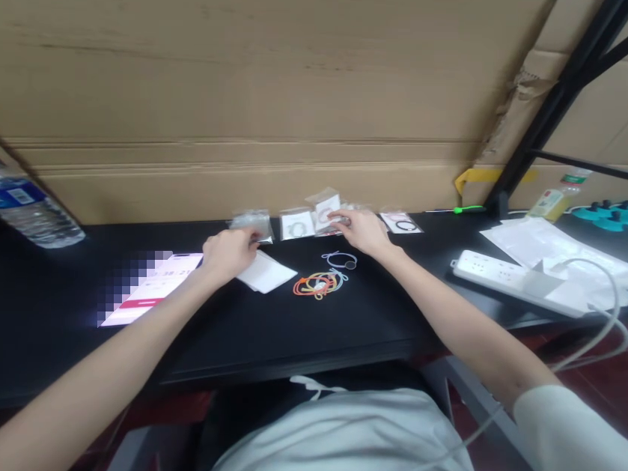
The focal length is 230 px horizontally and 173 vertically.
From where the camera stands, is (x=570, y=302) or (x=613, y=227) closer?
(x=570, y=302)

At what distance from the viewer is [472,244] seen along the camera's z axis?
473 mm

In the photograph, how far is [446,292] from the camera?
0.960 feet

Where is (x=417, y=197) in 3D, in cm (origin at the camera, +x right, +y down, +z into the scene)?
(27.2, -13.1, 56.0)

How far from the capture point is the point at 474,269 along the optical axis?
370mm

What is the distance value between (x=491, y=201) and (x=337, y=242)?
449mm

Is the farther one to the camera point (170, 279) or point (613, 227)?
point (613, 227)

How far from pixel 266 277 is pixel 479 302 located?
0.355 meters

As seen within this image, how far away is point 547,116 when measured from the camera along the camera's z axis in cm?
38.5

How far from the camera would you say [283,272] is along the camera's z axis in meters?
0.417

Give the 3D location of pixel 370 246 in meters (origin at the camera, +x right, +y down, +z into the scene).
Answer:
(0.094, 0.023, 0.375)

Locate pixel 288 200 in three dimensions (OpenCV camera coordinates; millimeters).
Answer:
(-55, -107, 539)

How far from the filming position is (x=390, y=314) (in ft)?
1.143

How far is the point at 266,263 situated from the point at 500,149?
592 millimetres

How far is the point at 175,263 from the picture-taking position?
1.472 ft

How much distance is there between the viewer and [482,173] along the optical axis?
50.8cm

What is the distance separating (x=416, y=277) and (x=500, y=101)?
51.5 cm

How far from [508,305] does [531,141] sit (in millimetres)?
478

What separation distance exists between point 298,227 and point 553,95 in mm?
629

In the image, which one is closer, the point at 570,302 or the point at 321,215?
the point at 570,302

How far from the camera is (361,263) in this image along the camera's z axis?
1.387 feet
